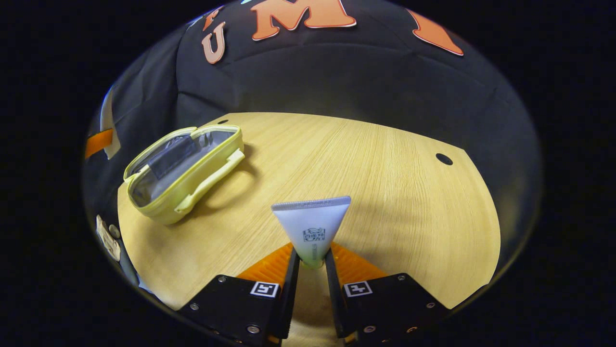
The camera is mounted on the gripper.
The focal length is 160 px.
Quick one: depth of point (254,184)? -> 25.8 cm
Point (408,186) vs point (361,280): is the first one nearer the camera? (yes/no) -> no
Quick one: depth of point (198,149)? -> 34.9 cm
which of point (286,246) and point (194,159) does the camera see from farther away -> point (194,159)
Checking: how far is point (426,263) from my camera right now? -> 12.3 cm
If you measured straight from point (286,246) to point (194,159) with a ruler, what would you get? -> 36.8 cm
